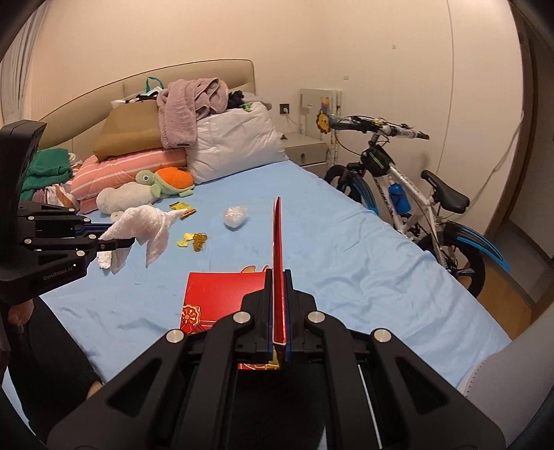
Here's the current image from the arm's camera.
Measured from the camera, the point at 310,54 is 134.6 cm away.
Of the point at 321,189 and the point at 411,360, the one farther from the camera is the point at 321,189.
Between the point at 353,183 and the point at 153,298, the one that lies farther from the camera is the point at 353,183.
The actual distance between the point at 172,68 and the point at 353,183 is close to 132.5 cm.
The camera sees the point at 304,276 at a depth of 48.2 cm.
